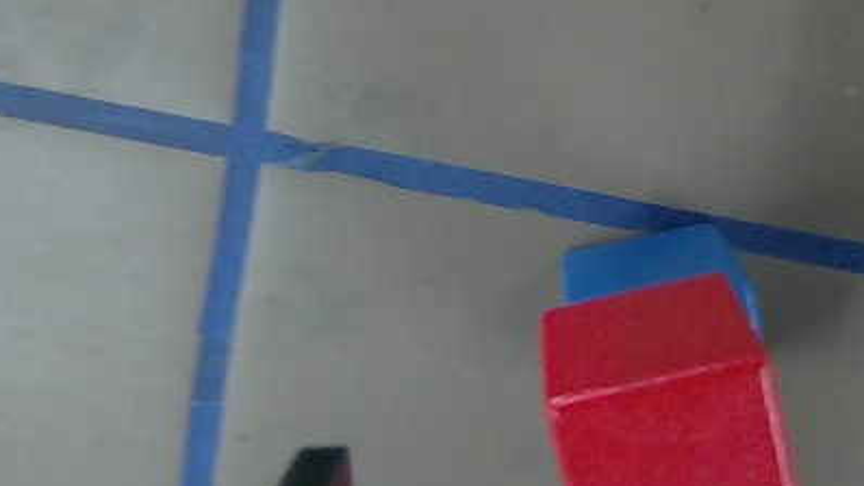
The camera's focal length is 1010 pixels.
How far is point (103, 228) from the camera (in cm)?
29.9
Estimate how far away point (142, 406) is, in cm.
31.2
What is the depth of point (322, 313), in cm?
30.8
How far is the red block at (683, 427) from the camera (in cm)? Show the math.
True size ≈ 4.5 cm
Edges: (559, 456), (777, 406)
Apparent size = √((777 - 559)² + (456 - 406)²) = 224 px
Depth = focal length × true size / apparent size = 1010 × 4.5 / 224 = 20.3 cm
